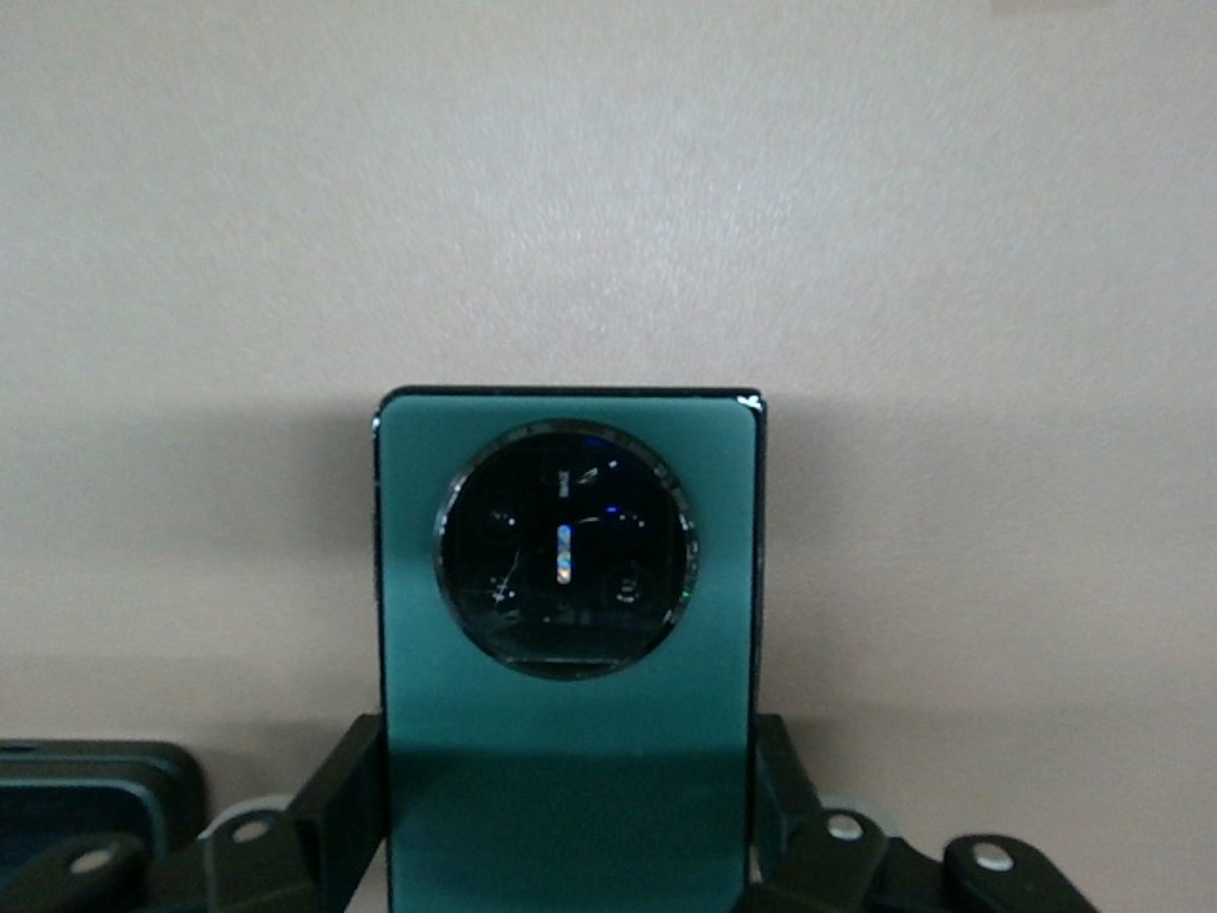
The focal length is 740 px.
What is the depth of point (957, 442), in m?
0.15
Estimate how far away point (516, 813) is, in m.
0.14
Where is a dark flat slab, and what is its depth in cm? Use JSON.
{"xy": [86, 790], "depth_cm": 14.3}
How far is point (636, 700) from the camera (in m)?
0.14
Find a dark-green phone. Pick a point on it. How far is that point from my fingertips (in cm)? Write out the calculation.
Where the fingertips would meet: at (568, 743), depth ≈ 16.4 cm
Dark-green phone: at (567, 628), depth ≈ 13.3 cm
Forward = object depth - fingertip depth = 13.3 - 16.4 = -3.1 cm
Right of the fingertips ≈ 0.2 cm
Down from the fingertips ≈ -3.3 cm
Total distance = sqrt(forward^2 + right^2 + down^2) = sqrt((-3.1)^2 + 0.2^2 + (-3.3)^2) = 4.5 cm
